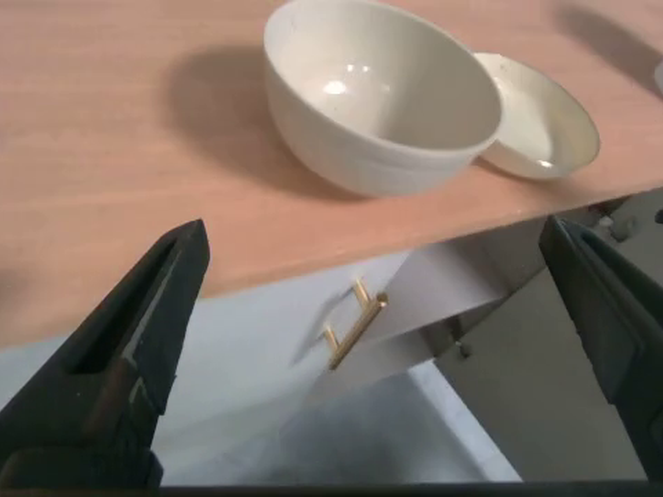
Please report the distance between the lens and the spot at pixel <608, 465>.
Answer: 68 centimetres
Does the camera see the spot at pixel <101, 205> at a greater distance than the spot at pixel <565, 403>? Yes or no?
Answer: no
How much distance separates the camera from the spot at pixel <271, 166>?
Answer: 27 centimetres
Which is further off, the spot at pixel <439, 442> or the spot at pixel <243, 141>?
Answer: the spot at pixel <439, 442>
